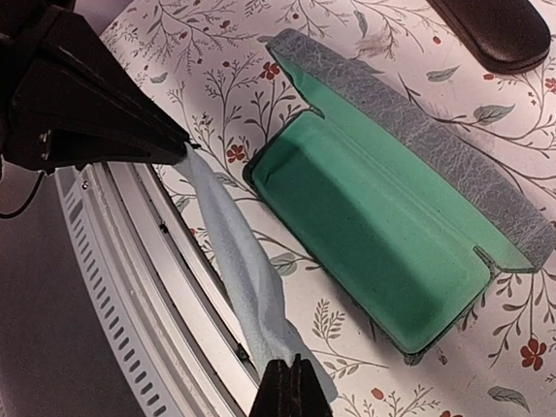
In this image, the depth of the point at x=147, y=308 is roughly 243 millimeters.
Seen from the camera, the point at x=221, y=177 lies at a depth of 250 millimeters.
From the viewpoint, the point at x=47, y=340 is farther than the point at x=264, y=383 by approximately 219 millimeters.
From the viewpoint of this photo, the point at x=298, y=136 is 224 millimeters away.
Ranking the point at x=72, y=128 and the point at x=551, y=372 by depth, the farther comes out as the point at x=551, y=372.
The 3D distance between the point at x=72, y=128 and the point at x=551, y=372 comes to 264 millimeters.
